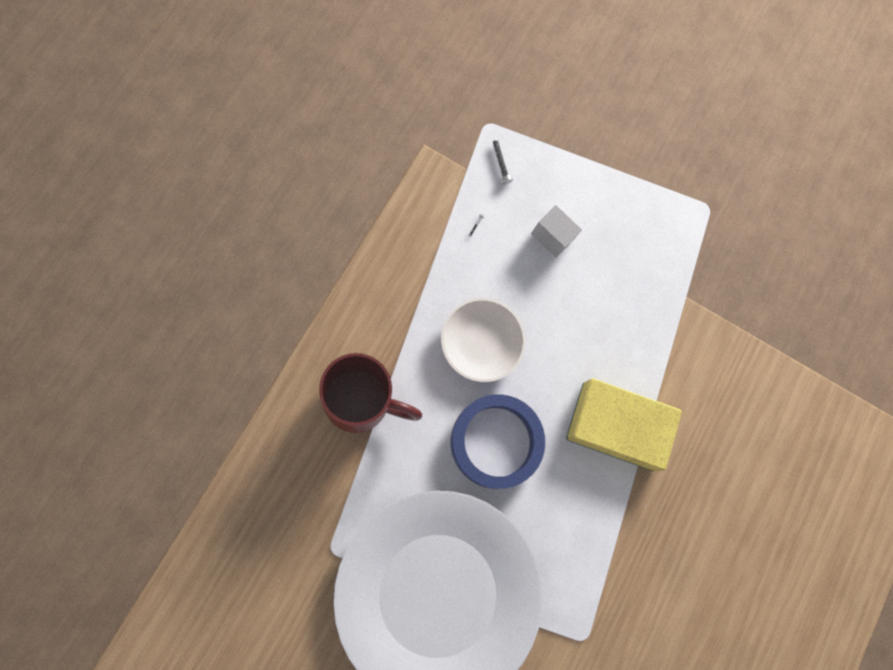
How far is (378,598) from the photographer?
0.840 meters

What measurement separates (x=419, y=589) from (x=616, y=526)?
0.227m

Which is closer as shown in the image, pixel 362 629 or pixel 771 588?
pixel 362 629

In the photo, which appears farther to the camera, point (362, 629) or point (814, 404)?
point (814, 404)

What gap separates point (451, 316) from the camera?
0.890 m

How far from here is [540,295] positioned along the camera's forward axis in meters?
0.929

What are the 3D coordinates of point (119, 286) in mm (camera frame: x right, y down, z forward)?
(-719, -107, 1767)

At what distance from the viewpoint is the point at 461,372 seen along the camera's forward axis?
0.879 metres

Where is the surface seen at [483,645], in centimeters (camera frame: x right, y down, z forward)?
(3.9, 32.5, 84.1)

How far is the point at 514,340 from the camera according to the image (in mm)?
904

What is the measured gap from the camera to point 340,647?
833 mm

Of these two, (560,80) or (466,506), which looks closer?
(466,506)

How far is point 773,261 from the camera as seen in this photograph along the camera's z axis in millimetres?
1951

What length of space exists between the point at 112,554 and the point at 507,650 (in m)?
1.123

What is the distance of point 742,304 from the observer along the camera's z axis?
1920mm

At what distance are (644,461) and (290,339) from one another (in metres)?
1.081

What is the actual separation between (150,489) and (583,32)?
1.491m
